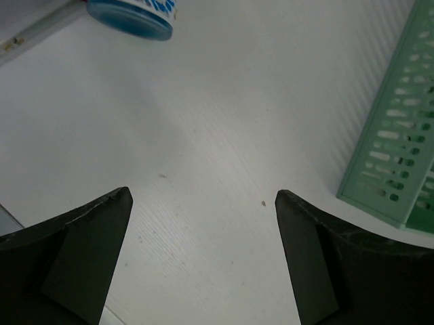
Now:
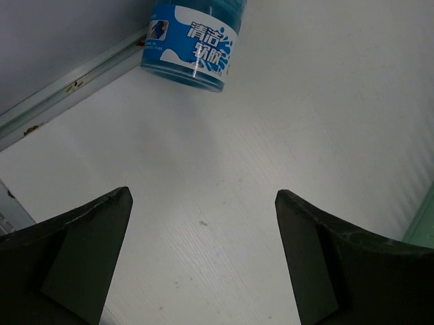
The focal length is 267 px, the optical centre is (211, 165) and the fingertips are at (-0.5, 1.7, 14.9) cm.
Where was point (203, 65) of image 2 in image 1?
[151, 4]
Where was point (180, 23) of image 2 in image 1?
out of view
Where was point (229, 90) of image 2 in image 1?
[176, 41]
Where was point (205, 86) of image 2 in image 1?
[155, 29]
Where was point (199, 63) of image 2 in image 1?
[146, 2]
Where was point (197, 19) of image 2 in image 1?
out of view
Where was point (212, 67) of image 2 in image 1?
[160, 7]
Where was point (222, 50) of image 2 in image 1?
out of view
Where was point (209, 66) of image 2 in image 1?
[156, 6]
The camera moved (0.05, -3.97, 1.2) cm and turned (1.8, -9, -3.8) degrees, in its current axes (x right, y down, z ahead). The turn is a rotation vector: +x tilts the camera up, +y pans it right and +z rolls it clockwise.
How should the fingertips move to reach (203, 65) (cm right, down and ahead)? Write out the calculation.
Same point in image 1: (151, 4)
Lens distortion: small
Without the rotation = (151, 4) rotated by (-1.8, 9, 3.8) degrees = (205, 16)
Shift in y = 16 − 65 = -49 px
Pixels from centre = 16 − 165 = -149 px
Depth = (focal length × move down − pixels from centre × move ahead) / shift = (267 × (-3.97) − (-149) × 1.2) / (-49) = (-1059.99 − (-178.8)) / (-49) = -881.19 / (-49) = 18.0 cm
Right of the camera = (x − centre x) × depth / focal length = (203 − 211) × 18.0 / 267 = -0.5 cm
Down from the camera = (y − centre y) × depth / focal length = (65 − 165) × 18.0 / 267 = -6.7 cm
Offset = (right, down, depth) − fingertips = (-0.5, -6.7, 18.0) − (-0.5, 1.7, 14.9) = (0.0, -8.4, 3.1) cm
Between the fingers? no
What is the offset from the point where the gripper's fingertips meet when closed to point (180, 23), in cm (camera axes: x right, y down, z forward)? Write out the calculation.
Same point in image 1: out of view, so can't triangulate
Estimated depth ≈ 16.9 cm
Right of the camera = (x − centre x) × depth / focal length = (180 − 211) × 16.9 / 267 = -2.0 cm
Down from the camera = (y − centre y) × depth / focal length = (23 − 165) × 16.9 / 267 = -9.0 cm
Offset = (right, down, depth) − fingertips = (-2.0, -9.0, 16.9) − (-0.5, 1.7, 14.9) = (-1.5, -10.7, 2.0) cm
Between the fingers? no
